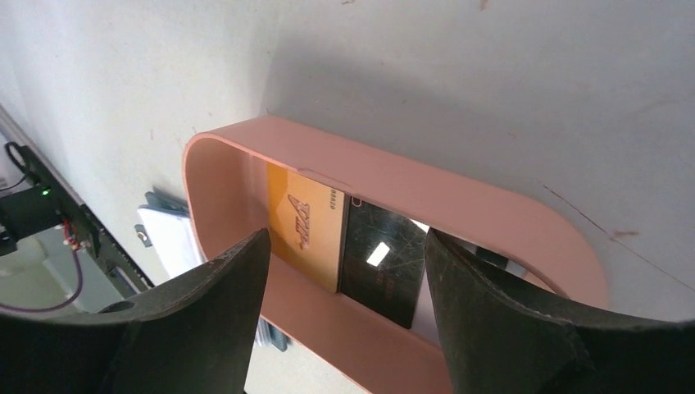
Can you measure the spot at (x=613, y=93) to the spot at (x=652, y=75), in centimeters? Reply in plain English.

The vector from the spot at (x=613, y=93) to the spot at (x=652, y=75) has a length of 0.9 centimeters.

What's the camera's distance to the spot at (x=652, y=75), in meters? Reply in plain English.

Along the camera's viewing axis, the spot at (x=652, y=75) is 0.095 meters out.

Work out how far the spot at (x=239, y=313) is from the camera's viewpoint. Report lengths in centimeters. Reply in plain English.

The camera sees the spot at (x=239, y=313) at a depth of 10.7 centimeters.

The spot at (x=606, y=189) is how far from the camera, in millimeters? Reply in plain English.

The spot at (x=606, y=189) has a depth from the camera of 112 millimeters.

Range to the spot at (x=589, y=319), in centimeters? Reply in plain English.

From where the picture was taken, the spot at (x=589, y=319) is about 6.3 centimeters away.

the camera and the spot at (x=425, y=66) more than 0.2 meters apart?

no

